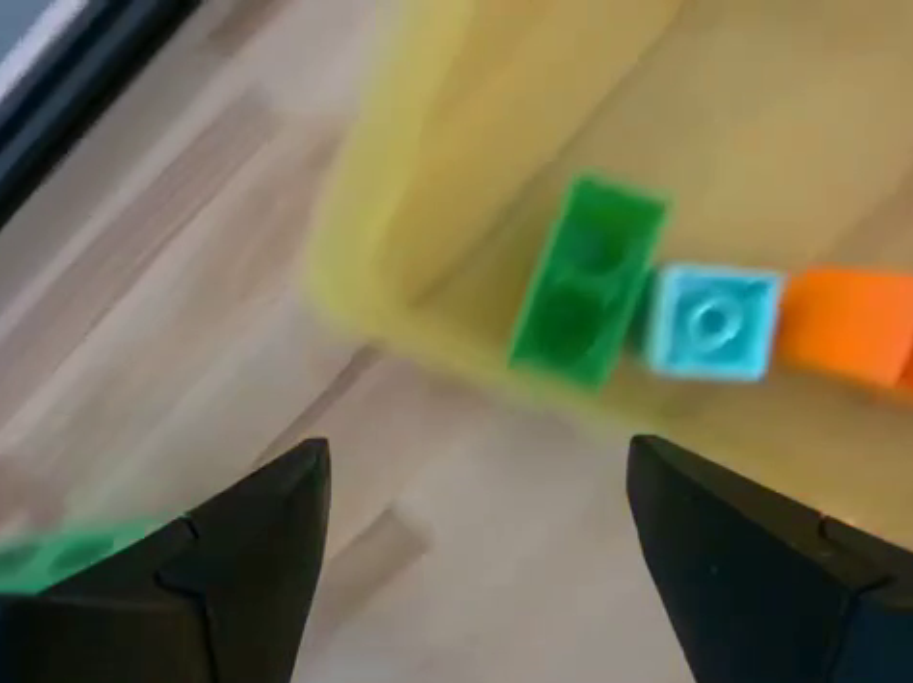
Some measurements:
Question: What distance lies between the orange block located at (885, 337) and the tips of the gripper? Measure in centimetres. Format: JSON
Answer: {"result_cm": 14.5}

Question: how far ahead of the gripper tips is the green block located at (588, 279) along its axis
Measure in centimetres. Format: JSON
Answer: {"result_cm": 10.0}

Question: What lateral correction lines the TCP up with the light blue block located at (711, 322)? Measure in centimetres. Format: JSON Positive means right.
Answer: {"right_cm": 8.0}

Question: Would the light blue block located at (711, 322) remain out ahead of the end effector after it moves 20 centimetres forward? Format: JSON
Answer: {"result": false}

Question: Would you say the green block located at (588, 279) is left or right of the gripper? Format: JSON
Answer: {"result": "right"}

